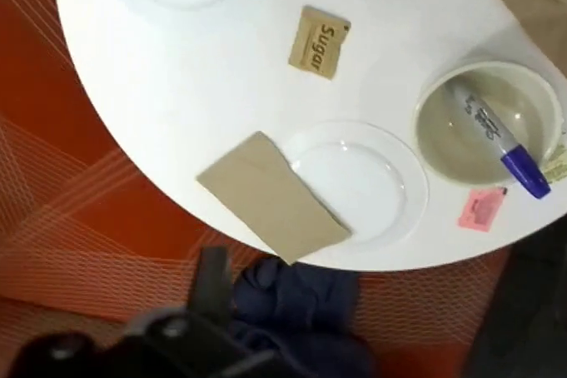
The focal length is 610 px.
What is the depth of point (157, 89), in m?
0.66
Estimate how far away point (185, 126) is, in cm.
67.9
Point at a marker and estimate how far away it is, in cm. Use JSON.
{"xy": [509, 150], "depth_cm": 55.8}
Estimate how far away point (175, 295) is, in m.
1.20
